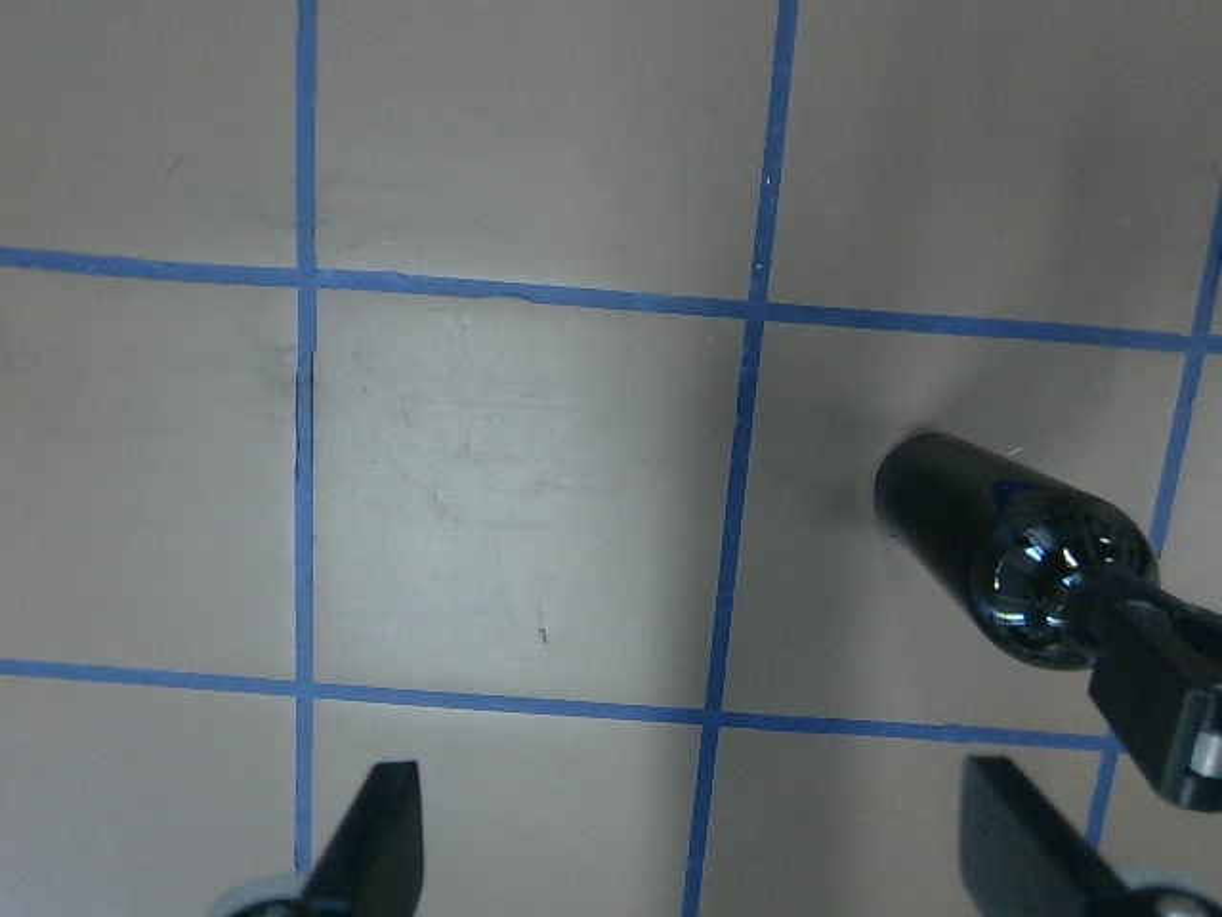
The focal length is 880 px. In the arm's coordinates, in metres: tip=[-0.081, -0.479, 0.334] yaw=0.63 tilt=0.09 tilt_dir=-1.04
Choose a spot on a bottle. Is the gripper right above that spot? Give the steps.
Bottle: pixel (1012, 545)
Spot straight below the gripper: (644, 448)
Offset right in the image ~ 0.138 m
Offset up in the image ~ -0.011 m
Image right, in the arm's axes = (cos(yaw), sin(yaw)) = (cos(0.63), sin(0.63)) = (0.808, 0.589)
Image up, in the arm's axes = (-sin(yaw), cos(yaw)) = (-0.589, 0.808)
Move = offset right * image right + offset up * image up = 0.138 * (0.808, 0.589) + (-0.011) * (-0.589, 0.808) = (0.118, 0.072) m
Goal = tip + move = (-0.081, -0.479) + (0.118, 0.072) = (0.037, -0.407) m
Distance to move = sqrt(0.118**2 + 0.072**2) = 0.138 m
Lined up (within 0.02 m)? 0.138 >= 0.02, so no
